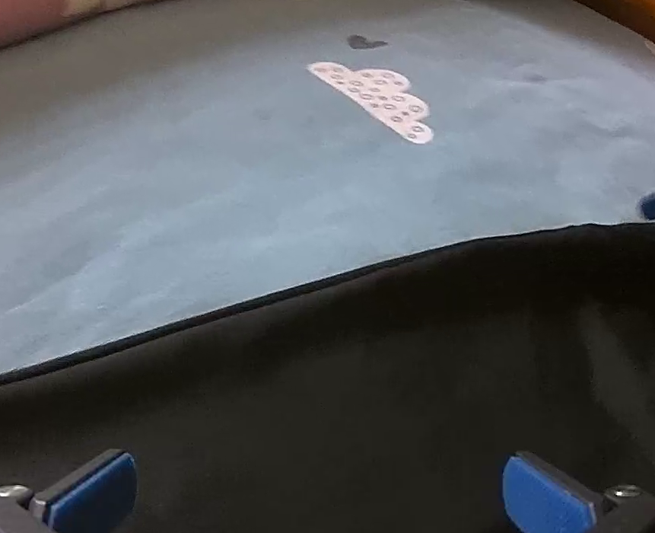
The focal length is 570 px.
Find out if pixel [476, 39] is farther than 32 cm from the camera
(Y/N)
Y.
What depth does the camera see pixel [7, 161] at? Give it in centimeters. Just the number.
35
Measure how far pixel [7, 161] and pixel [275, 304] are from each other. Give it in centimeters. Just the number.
24
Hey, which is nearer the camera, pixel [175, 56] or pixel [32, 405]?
pixel [32, 405]
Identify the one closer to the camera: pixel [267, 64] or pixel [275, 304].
pixel [275, 304]
